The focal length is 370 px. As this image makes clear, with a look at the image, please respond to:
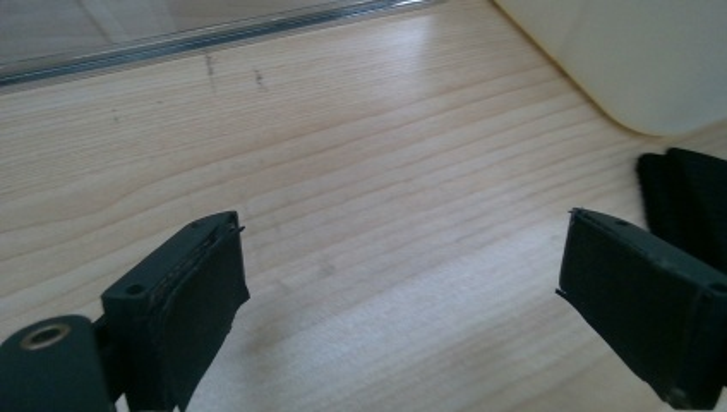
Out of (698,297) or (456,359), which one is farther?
(456,359)

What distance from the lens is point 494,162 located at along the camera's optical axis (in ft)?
0.519

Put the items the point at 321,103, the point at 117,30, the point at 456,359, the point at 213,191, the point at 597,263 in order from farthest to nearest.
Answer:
the point at 117,30 > the point at 321,103 > the point at 213,191 > the point at 456,359 > the point at 597,263

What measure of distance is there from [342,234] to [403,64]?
0.328ft

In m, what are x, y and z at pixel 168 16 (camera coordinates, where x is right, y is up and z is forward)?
(-0.105, 0.102, 0.199)

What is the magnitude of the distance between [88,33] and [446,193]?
0.195 meters

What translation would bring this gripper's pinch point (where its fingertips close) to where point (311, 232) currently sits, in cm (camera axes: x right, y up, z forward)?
(-2.9, -0.2, 2.3)

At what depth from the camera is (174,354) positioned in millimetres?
65

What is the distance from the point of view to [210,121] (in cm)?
16.1

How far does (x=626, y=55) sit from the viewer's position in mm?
154

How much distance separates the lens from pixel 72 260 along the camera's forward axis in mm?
127

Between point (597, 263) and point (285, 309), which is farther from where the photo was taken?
point (285, 309)

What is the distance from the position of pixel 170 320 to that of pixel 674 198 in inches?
6.98

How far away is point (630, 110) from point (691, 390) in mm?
138

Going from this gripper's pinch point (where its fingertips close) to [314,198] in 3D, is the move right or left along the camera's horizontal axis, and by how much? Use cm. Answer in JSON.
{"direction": "left", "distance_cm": 2.9}

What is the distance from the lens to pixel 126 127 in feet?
0.515

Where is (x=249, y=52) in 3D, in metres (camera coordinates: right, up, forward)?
(-0.057, 0.077, 0.186)

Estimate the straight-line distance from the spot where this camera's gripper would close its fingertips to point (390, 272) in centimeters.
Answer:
2.3

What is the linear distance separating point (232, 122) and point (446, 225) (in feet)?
0.331

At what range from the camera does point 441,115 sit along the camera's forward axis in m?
0.171

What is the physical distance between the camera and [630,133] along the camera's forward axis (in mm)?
171

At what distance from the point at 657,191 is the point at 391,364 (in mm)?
127

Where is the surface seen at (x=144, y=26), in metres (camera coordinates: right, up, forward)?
(-0.115, 0.094, 0.194)

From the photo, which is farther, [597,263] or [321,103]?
[321,103]

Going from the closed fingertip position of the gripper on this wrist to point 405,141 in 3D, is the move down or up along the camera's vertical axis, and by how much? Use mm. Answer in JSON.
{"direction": "up", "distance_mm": 35}

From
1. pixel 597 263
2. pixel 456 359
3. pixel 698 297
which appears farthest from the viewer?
pixel 456 359

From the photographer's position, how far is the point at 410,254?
0.442 feet
